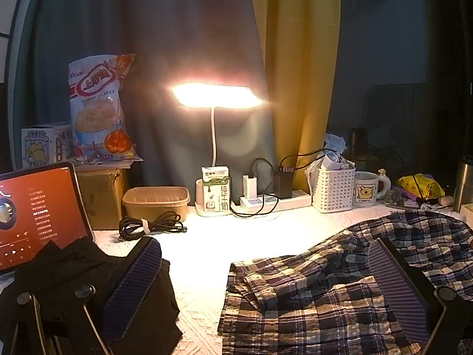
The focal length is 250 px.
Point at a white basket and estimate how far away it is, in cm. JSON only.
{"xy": [333, 194], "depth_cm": 62.4}
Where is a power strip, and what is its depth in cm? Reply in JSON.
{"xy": [299, 200], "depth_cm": 67.1}
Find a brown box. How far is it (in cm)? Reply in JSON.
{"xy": [102, 188], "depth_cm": 45.1}
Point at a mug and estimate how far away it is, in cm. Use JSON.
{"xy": [368, 190], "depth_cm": 64.8}
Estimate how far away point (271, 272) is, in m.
0.343
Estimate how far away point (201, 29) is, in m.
0.510
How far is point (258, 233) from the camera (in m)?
0.529
